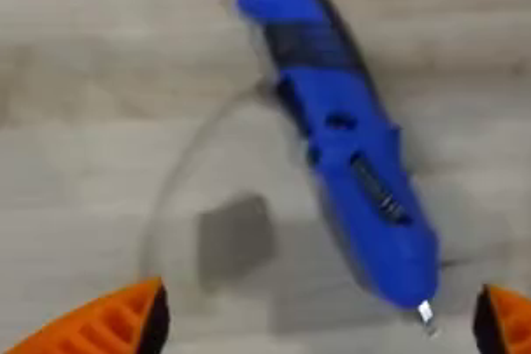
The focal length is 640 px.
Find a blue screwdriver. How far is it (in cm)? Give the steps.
Pixel: (326, 95)
Endpoints: (314, 167), (398, 130)
Span in pixels = sqrt((398 - 314)^2 + (167 - 130)^2) = 92 px
Real span ≈ 5.2 cm
Depth = focal length * real span / span in pixels = 640 * 5.2 / 92 = 36.2 cm
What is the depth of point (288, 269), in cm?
40.3
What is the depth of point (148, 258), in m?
0.393
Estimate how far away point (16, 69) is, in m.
0.372
